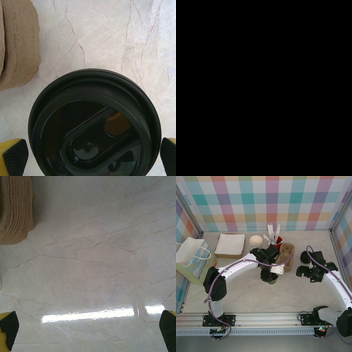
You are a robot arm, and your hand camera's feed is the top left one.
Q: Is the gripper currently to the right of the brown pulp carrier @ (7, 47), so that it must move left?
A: Yes.
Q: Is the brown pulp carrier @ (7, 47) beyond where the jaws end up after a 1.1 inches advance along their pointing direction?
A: Yes.
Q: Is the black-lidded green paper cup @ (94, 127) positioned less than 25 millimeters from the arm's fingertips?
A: Yes.
